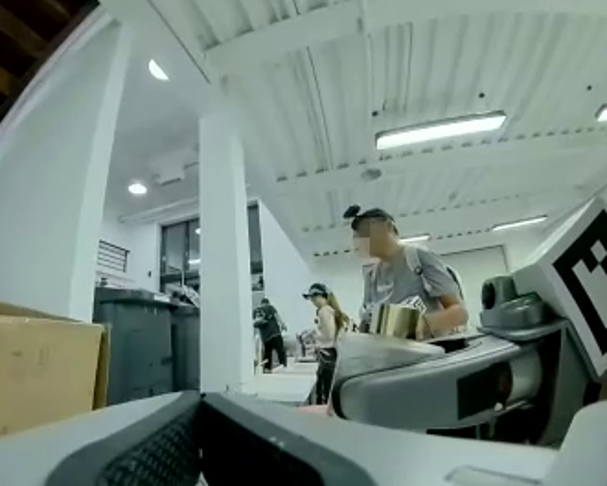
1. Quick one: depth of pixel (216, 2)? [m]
1.31 meters.
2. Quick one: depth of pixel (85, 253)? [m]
0.68 meters.
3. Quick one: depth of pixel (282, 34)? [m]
1.52 meters.
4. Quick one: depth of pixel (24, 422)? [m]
0.26 meters.
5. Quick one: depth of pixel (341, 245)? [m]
4.93 meters.
